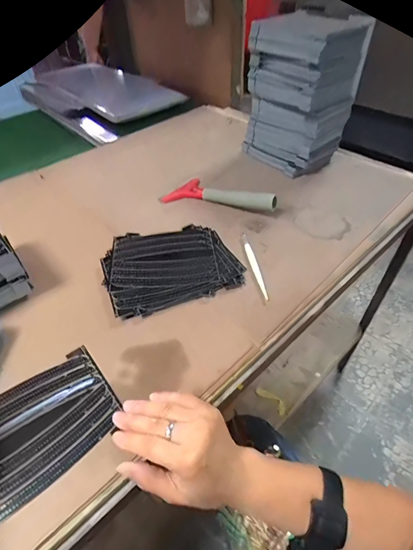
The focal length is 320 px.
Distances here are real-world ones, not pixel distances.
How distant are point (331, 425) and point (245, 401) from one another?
37.0cm

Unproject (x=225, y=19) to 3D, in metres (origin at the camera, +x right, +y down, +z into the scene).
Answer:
(0.052, -0.706, 0.882)

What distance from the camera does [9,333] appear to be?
0.406 meters

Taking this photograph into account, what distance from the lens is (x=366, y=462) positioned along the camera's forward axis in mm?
945

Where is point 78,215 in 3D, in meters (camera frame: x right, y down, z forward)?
(-0.227, -0.106, 0.567)

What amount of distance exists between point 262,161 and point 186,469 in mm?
623

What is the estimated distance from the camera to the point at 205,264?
470 millimetres

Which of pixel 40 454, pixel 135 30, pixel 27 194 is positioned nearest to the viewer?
pixel 40 454

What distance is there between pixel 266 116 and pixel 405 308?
0.977 meters

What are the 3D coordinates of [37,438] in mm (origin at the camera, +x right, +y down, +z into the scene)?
(-169, 164, 319)

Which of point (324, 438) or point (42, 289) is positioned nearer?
point (42, 289)

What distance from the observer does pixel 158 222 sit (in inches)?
22.21

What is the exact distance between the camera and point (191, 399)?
32.8cm

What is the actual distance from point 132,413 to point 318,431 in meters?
0.874

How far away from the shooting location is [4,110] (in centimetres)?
203.4

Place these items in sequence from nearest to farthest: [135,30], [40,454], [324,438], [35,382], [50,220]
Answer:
[40,454], [35,382], [50,220], [324,438], [135,30]

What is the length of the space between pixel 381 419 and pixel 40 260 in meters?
1.077

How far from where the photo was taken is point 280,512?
1.011 feet

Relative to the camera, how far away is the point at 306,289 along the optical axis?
17.56 inches

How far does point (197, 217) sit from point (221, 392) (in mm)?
327

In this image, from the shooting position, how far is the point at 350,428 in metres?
1.005

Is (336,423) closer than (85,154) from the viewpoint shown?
No

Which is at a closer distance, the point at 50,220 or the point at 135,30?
the point at 50,220
